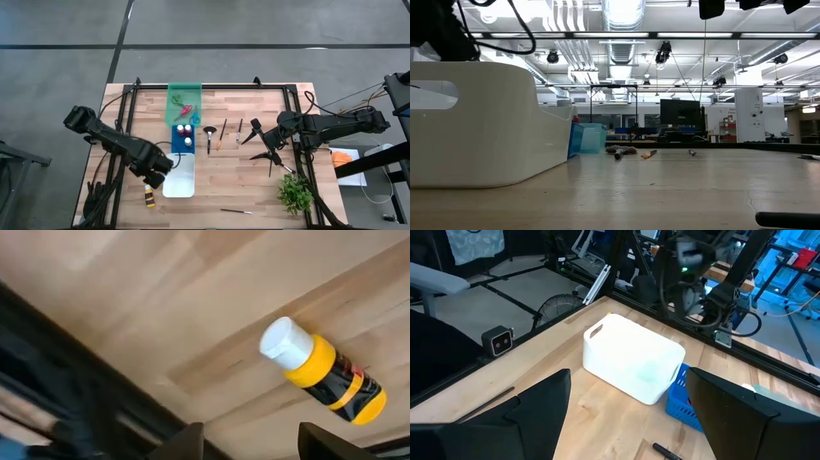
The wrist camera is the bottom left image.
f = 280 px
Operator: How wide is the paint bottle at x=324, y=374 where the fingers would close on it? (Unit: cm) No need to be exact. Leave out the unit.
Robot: 3
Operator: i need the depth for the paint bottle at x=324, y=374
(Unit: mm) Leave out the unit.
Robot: 173
